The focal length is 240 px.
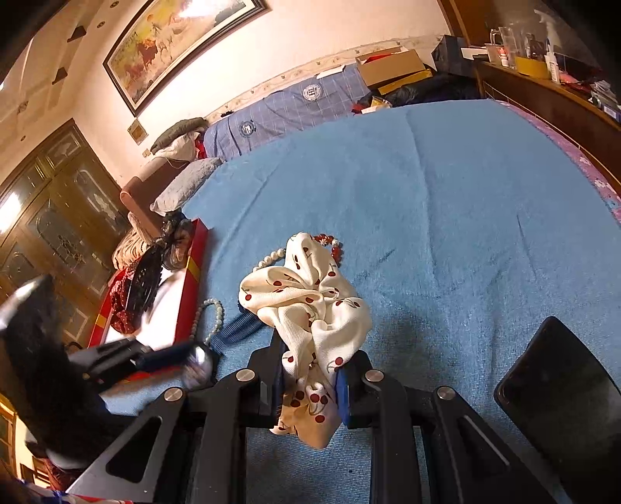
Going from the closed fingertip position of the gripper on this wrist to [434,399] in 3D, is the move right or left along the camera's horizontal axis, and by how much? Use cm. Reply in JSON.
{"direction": "right", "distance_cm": 4.2}

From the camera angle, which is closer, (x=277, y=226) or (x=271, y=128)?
(x=277, y=226)

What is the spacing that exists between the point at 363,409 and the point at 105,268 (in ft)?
12.689

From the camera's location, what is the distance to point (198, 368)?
137 mm

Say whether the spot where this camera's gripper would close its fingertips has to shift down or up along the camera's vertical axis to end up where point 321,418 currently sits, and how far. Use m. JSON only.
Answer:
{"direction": "down", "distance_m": 0.025}

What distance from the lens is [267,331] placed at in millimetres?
205

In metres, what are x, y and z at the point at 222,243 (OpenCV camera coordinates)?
(-0.128, -0.036, 0.345)

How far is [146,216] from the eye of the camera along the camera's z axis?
1500mm

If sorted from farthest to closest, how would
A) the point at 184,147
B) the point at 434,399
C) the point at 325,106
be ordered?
1. the point at 184,147
2. the point at 325,106
3. the point at 434,399

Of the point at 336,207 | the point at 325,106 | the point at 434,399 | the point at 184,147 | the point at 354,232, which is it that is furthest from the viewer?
the point at 184,147

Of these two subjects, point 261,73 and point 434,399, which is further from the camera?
point 261,73

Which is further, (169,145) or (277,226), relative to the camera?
(169,145)

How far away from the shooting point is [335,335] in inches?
3.53

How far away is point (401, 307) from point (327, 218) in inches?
5.78

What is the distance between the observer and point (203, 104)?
1.665m

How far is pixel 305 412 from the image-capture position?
85 millimetres

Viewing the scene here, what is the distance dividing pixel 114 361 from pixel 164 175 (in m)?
1.981

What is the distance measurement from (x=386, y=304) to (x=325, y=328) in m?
0.098

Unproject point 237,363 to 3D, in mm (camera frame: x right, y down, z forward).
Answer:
(-62, 86, 196)

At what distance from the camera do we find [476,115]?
31.1 cm

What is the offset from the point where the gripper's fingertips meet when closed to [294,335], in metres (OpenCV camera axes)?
(-0.006, -0.010, -0.037)

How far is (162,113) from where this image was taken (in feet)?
5.760

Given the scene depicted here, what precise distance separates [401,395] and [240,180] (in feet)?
1.742

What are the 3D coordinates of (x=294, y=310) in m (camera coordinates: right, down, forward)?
(-0.005, 0.019, 0.101)

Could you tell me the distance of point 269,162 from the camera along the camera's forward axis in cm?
50.3

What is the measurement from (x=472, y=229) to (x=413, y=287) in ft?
0.278

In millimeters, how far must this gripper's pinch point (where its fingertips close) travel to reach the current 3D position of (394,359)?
65
